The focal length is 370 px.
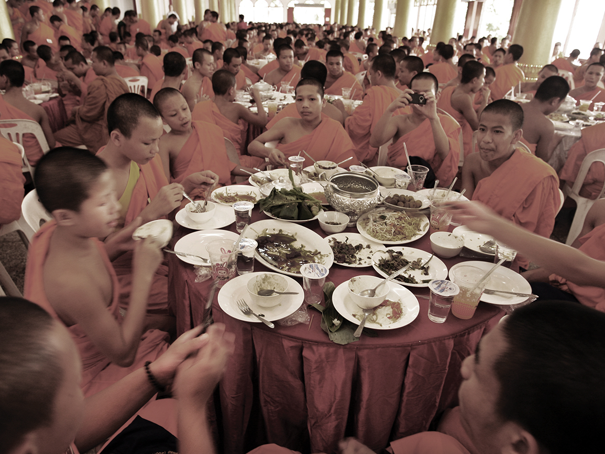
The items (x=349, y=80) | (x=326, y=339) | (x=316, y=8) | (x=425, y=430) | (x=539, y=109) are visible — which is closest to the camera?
(x=326, y=339)

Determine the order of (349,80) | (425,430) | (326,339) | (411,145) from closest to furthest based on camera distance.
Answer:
(326,339)
(425,430)
(411,145)
(349,80)

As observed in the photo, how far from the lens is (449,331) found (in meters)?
1.44

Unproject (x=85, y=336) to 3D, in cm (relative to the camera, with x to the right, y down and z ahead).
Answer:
(-101, 51, 171)

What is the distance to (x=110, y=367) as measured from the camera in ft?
5.79

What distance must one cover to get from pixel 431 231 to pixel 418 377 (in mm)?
930

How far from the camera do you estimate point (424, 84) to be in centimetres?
386

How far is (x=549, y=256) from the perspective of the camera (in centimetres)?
142

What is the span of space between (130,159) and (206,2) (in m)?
38.9

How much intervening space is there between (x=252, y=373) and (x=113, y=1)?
2641cm

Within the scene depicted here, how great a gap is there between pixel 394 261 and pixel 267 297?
2.15ft

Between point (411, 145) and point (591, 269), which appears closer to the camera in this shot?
point (591, 269)

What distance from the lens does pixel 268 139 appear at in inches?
143

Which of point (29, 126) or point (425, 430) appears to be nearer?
point (425, 430)

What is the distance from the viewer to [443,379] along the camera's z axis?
4.98 ft

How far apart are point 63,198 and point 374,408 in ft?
4.90

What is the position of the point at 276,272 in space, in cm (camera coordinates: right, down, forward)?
(-12, 21, 173)

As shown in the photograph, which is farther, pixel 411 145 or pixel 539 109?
pixel 539 109

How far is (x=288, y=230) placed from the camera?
81.1 inches

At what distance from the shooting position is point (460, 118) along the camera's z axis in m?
5.21

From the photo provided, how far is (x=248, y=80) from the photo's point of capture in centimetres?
719

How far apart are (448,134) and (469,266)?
7.43 ft

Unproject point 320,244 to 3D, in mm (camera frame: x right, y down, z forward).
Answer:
(91, 86, 1902)
